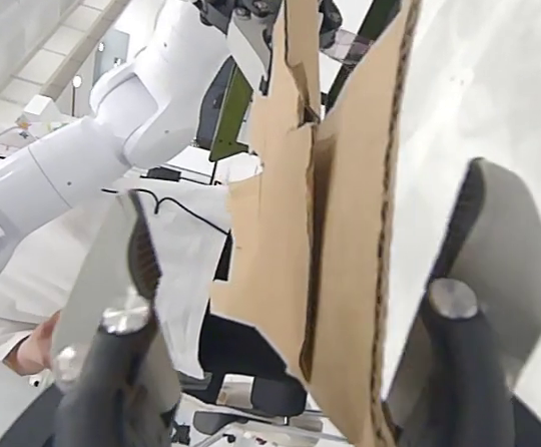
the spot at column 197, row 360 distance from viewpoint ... 84.8 cm
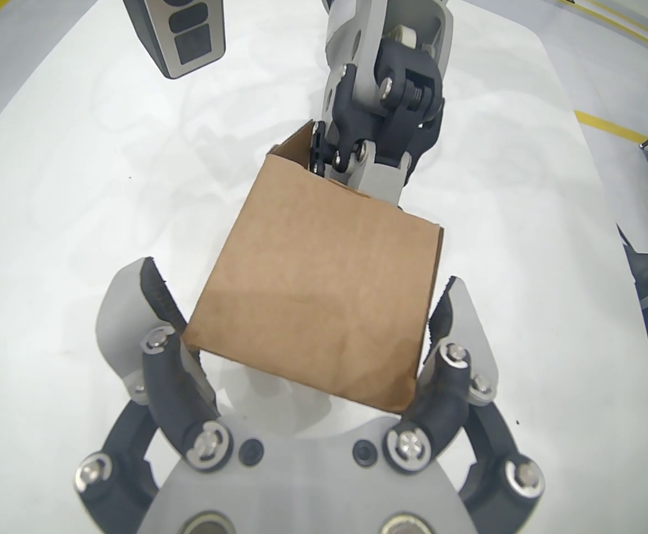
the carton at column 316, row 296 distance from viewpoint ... 9.7 cm
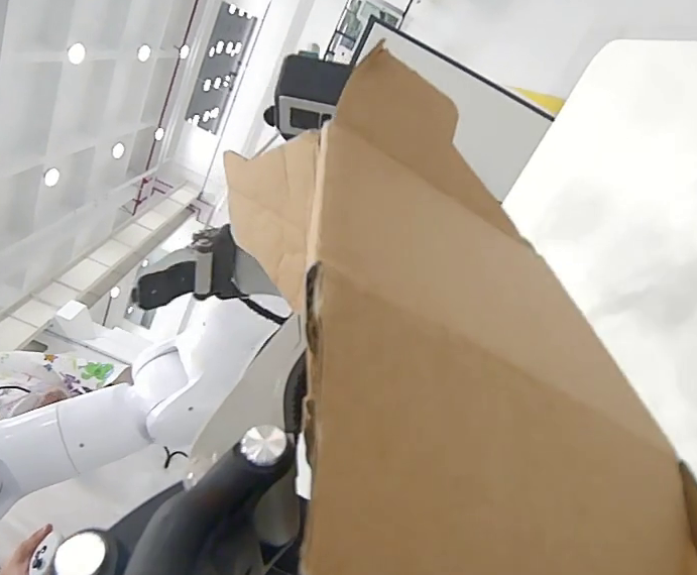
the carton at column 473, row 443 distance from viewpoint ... 7.3 cm
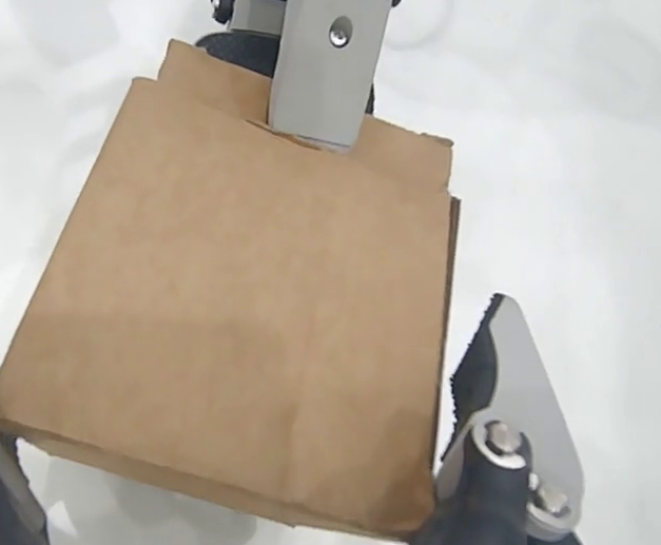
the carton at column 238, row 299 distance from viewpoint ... 9.9 cm
